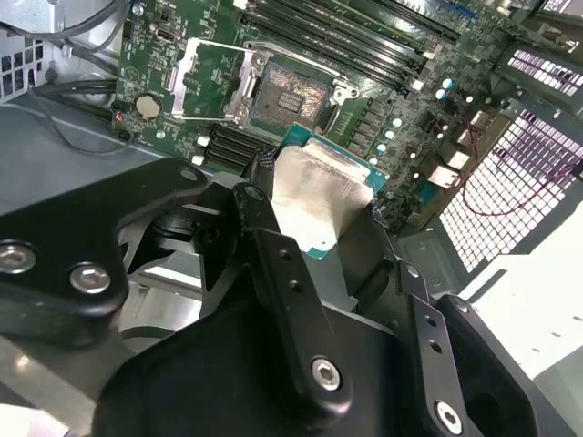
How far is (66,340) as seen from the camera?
0.188 ft

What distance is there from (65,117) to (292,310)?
342mm

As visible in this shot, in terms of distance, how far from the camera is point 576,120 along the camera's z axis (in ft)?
0.737

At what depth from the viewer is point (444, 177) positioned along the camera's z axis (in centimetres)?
31.9

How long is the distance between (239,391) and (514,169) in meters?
0.273

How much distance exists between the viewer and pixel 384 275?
0.396 ft

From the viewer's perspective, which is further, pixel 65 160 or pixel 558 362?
pixel 558 362

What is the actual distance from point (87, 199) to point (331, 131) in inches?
10.70

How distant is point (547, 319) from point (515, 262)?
1.130 feet

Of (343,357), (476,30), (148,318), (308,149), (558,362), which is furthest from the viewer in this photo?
(558,362)

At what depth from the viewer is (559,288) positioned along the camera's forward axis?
44.8 cm

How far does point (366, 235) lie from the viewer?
14.0cm

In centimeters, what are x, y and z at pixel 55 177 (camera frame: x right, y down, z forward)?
(-17.4, -2.9, 26.5)

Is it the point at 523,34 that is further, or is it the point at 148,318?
the point at 148,318

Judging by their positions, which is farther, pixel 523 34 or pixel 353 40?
pixel 353 40

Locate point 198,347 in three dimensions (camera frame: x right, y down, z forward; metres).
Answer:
(-0.016, 0.023, 0.064)

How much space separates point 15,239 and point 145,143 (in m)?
0.300

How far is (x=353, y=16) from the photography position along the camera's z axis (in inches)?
10.62

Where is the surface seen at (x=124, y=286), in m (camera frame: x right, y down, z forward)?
(-0.029, 0.012, 0.063)

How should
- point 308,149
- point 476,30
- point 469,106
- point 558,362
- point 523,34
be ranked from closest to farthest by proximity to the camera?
point 308,149 → point 523,34 → point 476,30 → point 469,106 → point 558,362

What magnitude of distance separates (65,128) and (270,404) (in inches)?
13.24

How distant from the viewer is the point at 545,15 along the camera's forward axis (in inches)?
9.20

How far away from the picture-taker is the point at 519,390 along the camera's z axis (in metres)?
0.087
